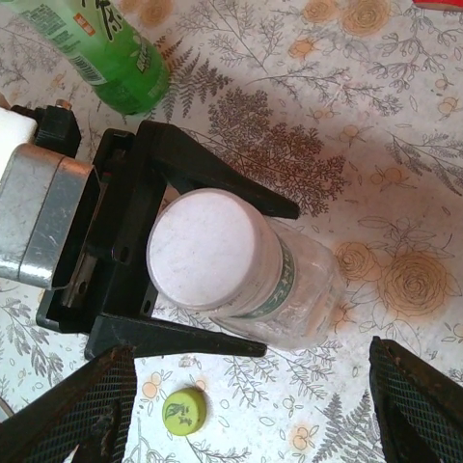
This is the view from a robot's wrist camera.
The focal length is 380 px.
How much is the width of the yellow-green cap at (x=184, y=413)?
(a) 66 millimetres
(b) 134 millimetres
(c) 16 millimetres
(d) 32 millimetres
(d) 32 millimetres
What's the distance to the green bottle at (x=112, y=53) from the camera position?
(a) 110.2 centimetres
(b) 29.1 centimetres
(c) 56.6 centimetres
(b) 29.1 centimetres
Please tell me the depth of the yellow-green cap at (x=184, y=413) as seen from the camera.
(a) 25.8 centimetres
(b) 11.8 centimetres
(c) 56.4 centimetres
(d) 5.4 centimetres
(a) 25.8 centimetres
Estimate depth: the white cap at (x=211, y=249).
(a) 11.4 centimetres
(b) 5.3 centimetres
(a) 11.4 centimetres
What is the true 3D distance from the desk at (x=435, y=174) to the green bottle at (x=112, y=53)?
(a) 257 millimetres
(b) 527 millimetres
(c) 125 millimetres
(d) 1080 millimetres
(a) 257 millimetres
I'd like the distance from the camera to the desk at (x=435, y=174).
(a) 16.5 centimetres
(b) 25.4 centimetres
(b) 25.4 centimetres
